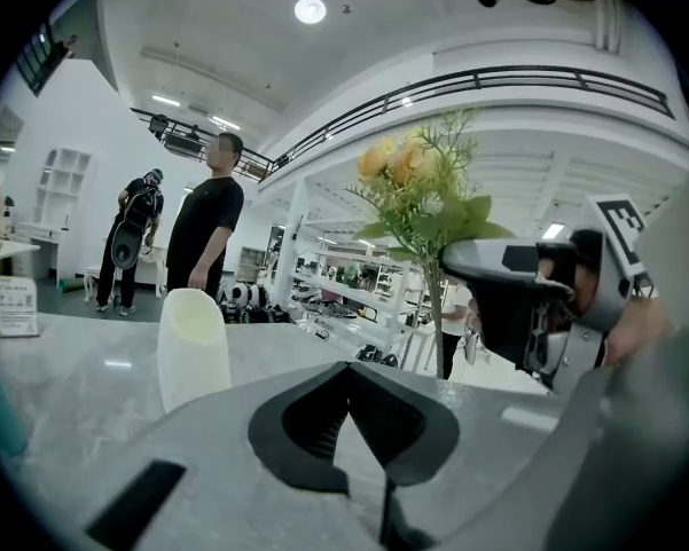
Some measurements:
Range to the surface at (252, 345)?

422 mm

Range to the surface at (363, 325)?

2018 mm

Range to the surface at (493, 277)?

106 mm

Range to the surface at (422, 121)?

1348 mm

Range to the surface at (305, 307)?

2238 mm

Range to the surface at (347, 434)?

218 mm

